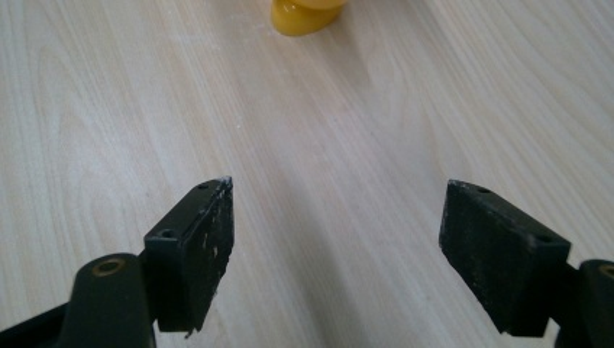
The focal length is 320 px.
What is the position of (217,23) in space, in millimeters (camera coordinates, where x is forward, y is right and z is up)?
(194, -55, 93)

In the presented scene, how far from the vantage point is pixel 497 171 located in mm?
189

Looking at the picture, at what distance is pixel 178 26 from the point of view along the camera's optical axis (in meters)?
0.191

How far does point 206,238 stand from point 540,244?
0.074m

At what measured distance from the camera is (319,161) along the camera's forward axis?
0.586ft

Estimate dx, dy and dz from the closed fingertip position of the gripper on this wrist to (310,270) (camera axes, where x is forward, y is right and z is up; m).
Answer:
(0.052, -0.007, -0.044)

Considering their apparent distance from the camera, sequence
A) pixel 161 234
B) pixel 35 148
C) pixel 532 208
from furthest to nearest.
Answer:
pixel 532 208, pixel 35 148, pixel 161 234

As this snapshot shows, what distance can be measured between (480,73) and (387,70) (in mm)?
62

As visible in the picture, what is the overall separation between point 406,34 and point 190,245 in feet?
0.643

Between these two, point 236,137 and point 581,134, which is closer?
point 236,137

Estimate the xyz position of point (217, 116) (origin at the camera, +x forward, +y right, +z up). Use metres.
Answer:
(0.179, -0.050, 0.032)

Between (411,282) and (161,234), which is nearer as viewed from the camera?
(161,234)

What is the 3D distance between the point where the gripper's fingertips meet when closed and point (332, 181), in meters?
0.064

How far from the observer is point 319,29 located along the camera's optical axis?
19.9 centimetres

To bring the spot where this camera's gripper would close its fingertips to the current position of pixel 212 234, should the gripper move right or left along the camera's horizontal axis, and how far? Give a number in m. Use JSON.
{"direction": "left", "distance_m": 0.033}

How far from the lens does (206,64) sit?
0.613 ft

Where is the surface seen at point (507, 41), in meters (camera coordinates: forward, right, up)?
(0.212, 0.136, 0.090)

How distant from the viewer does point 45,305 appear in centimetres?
14.9

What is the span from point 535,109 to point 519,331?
18.1 centimetres

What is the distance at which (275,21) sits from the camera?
19.1 centimetres

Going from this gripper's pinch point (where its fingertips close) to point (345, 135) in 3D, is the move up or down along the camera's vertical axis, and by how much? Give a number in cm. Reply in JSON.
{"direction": "up", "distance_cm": 2.9}

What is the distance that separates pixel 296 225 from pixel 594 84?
0.221m

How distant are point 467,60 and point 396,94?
57 mm

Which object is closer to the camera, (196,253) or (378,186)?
(196,253)

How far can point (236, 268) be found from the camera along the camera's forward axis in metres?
0.160

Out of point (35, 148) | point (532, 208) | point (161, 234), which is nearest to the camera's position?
point (161, 234)

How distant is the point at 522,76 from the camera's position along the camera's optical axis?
206mm
